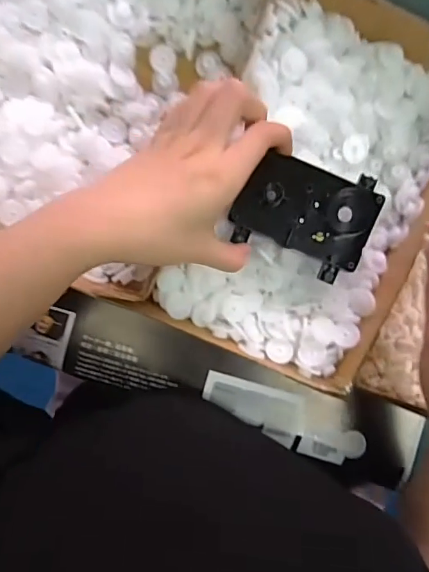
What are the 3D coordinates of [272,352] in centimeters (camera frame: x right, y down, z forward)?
(4.5, 5.4, 36.7)

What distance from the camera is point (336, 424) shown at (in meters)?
0.426

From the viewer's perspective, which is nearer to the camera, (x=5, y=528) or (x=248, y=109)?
(x=5, y=528)

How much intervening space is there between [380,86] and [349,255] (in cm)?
13.1

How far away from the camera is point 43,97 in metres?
0.370

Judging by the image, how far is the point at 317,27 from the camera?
367 mm

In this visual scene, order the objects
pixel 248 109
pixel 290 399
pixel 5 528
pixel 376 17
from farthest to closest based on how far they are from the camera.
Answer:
pixel 290 399 > pixel 376 17 > pixel 248 109 > pixel 5 528

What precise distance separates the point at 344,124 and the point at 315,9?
82 millimetres

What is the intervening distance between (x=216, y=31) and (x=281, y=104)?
7.4cm

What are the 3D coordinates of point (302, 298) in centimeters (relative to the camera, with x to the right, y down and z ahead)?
(7.1, 1.3, 38.6)

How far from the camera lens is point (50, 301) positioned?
1.049 ft

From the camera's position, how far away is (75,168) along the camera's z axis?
0.365 metres

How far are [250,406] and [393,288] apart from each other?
154 millimetres

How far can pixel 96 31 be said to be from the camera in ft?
1.204

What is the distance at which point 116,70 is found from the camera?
1.239ft

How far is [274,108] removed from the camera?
0.372 meters

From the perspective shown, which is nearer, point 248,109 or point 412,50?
point 248,109

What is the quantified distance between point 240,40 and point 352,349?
250mm

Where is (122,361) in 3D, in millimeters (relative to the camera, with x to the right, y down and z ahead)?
(-79, 67, 401)

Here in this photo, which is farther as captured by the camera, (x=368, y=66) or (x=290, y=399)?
(x=290, y=399)

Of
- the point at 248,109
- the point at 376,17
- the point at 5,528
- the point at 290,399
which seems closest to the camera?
the point at 5,528

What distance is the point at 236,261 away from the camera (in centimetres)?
34.3

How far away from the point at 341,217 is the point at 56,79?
236 millimetres
